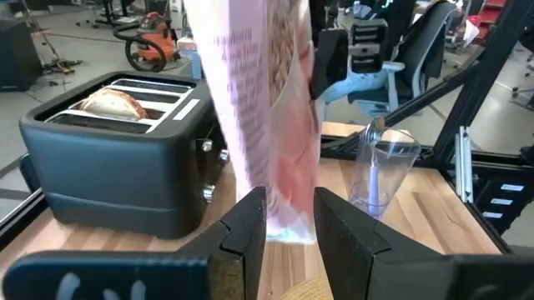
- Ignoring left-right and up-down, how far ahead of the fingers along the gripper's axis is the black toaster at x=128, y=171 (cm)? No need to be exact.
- around 21 centimetres
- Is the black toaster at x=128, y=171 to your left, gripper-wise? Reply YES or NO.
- YES
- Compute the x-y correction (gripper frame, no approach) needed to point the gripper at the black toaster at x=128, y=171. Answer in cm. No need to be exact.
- 18 centimetres to the left; 8 centimetres down
